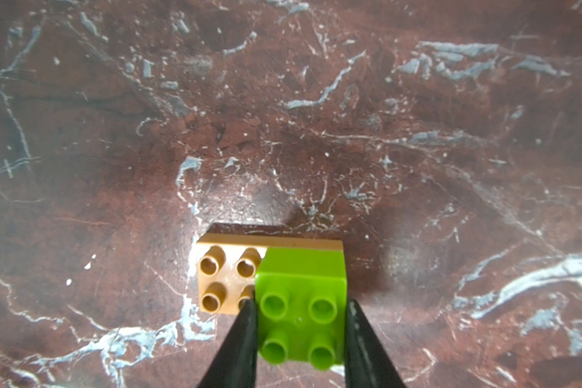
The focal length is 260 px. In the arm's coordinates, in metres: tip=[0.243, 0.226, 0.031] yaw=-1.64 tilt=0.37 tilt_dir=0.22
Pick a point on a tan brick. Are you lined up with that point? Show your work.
Tan brick: pixel (224, 277)
Where the gripper would land: (300, 311)
Offset right in the picture ≈ -0.033 m
Offset up in the picture ≈ 0.005 m
Picture right, in the arm's axes = (cos(yaw), sin(yaw)) = (cos(-1.64), sin(-1.64)) = (-0.069, -0.998)
Picture up, in the arm's axes = (-sin(yaw), cos(yaw)) = (0.998, -0.069)
Move = offset right · picture right + offset up · picture up = -0.033 · (-0.069, -0.998) + 0.005 · (0.998, -0.069) = (0.007, 0.033) m
New position = tip + move = (0.243, 0.226) + (0.007, 0.033) = (0.250, 0.259) m
Distance to move = √(0.007² + 0.033²) = 0.034 m
Lined up (within 0.02 m)? 0.034 ≥ 0.02, so no
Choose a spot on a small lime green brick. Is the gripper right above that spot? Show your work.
Small lime green brick: pixel (301, 277)
Where the gripper would land: (300, 311)
Offset right in the picture ≈ 0.001 m
Offset up in the picture ≈ 0.016 m
Picture right, in the arm's axes = (cos(yaw), sin(yaw)) = (cos(-1.64), sin(-1.64)) = (-0.069, -0.998)
Picture up, in the arm's axes = (-sin(yaw), cos(yaw)) = (0.998, -0.069)
Move = offset right · picture right + offset up · picture up = 0.001 · (-0.069, -0.998) + 0.016 · (0.998, -0.069) = (0.016, -0.002) m
New position = tip + move = (0.243, 0.226) + (0.016, -0.002) = (0.259, 0.224) m
Distance to move = √(0.016² + (-0.002)²) = 0.016 m
Lined up (within 0.02 m)? 0.016 < 0.02, so yes
